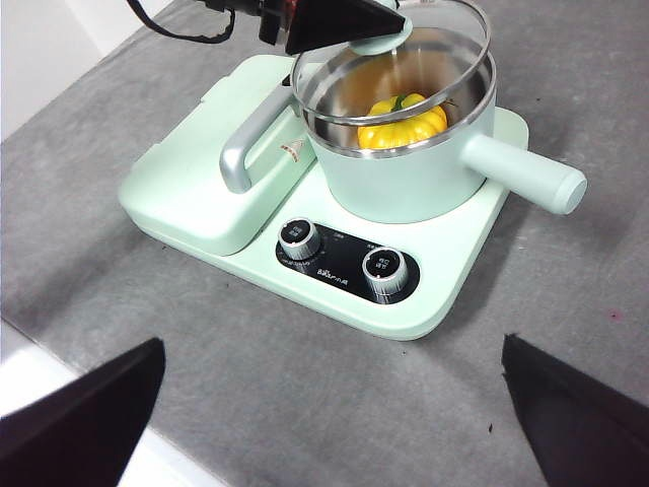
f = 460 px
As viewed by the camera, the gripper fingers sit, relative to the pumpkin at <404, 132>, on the left.
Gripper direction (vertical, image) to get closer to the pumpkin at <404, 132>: up.
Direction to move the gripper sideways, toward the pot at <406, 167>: right.
